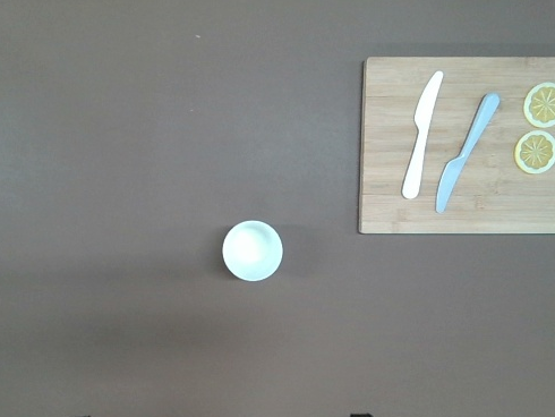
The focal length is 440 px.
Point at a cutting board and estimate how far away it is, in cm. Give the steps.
Location: (497, 197)
Edge pixels: (484, 58), (484, 232)
Size in the image = 232 - 58 = 174 px
Real size ≈ 23.6 cm
Depth = focal length · real size / size in the image = 440 · 23.6 / 174 = 59.7 cm
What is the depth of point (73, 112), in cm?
60.6
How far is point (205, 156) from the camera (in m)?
0.615
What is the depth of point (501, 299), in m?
0.643
